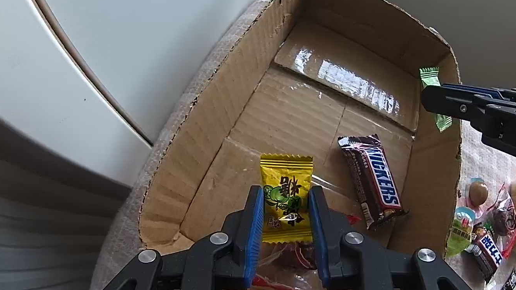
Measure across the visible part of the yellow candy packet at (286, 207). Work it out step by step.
Real size ≈ 4.5 cm
Opposite edges: (286, 154), (286, 242)
Size in the image = 242 - 154 = 88 px
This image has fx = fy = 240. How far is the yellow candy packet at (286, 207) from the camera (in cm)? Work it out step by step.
Distance from the camera = focal length * real size / size in the image = 240 * 4.5 / 88 = 12.3 cm
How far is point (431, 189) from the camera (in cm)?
15.5
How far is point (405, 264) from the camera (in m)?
0.065
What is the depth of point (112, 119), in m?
0.112
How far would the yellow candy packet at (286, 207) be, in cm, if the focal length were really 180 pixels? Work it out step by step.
Distance from the camera = focal length * real size / size in the image = 180 * 4.5 / 88 = 9.2 cm
